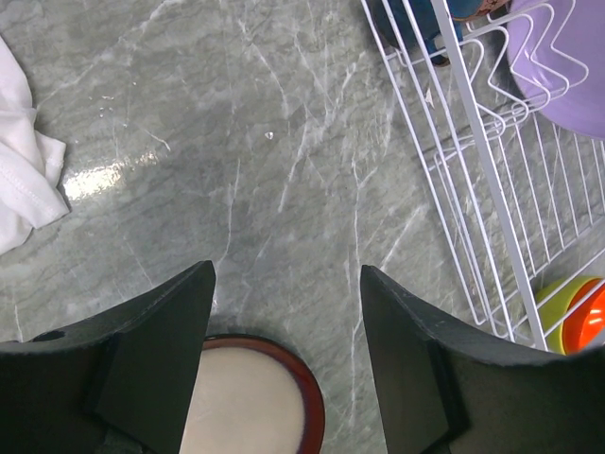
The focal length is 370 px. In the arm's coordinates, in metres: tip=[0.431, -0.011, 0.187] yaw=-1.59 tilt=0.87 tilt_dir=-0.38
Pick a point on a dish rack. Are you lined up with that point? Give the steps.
Dish rack: at (515, 180)
Where the gripper would land if lowered vertically: (215, 232)
Error right in the picture: about 0.356 m
Error up in the picture: about 0.054 m
Picture right, in the arm's axes = (cos(yaw), sin(yaw)) = (cos(-1.59), sin(-1.59)) = (-0.019, -1.000)
Picture up, in the arm's axes = (-sin(yaw), cos(yaw)) = (1.000, -0.019)
Move = error right * picture right + error up * picture up = 0.356 * (-0.019, -1.000) + 0.054 * (1.000, -0.019) = (0.047, -0.357) m
New position = tip + move = (0.431, -0.011) + (0.047, -0.357) = (0.478, -0.368) m
Distance to move = sqrt(0.047^2 + (-0.357)^2) = 0.360 m
Lined up (within 0.02 m)? 0.360 >= 0.02, so no
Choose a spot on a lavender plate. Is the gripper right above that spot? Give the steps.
Lavender plate: at (541, 68)
Where the gripper would land if lowered vertically: (215, 232)
Error right in the picture: about 0.324 m
Error up in the picture: about 0.165 m
Picture right, in the arm's axes = (cos(yaw), sin(yaw)) = (cos(-1.59), sin(-1.59)) = (-0.019, -1.000)
Picture up, in the arm's axes = (-sin(yaw), cos(yaw)) = (1.000, -0.019)
Move = error right * picture right + error up * picture up = 0.324 * (-0.019, -1.000) + 0.165 * (1.000, -0.019) = (0.159, -0.327) m
New position = tip + move = (0.431, -0.011) + (0.159, -0.327) = (0.590, -0.338) m
Distance to move = sqrt(0.159^2 + (-0.327)^2) = 0.364 m
Lined up (within 0.02 m)? 0.364 >= 0.02, so no
